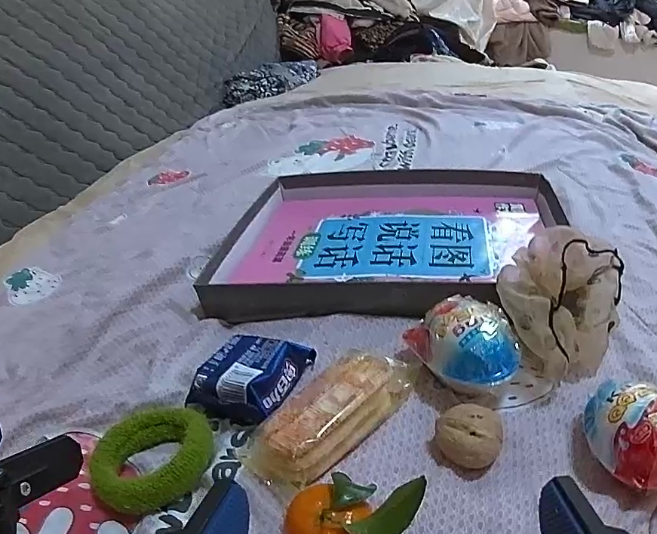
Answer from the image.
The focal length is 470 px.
Checking pixel (498, 516) against pixel (405, 63), the farther from the camera turns out to be pixel (405, 63).
Checking pixel (286, 63) against pixel (569, 6), the farther from the camera turns out to be pixel (569, 6).
Checking pixel (209, 70) against pixel (357, 221), the farther from the camera turns out to be pixel (209, 70).
Straight-line distance, pixel (532, 226) to pixel (498, 516): 0.3 metres.
Going straight from pixel (357, 221) to pixel (209, 70) covers 1.1 metres.
